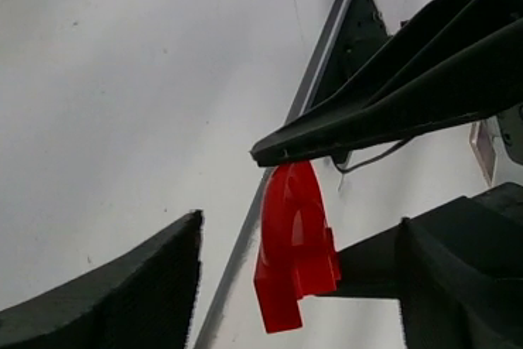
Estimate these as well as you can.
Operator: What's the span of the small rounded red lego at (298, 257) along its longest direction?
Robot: Estimated 0.035 m.
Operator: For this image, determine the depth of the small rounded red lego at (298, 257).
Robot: Maybe 0.146 m.
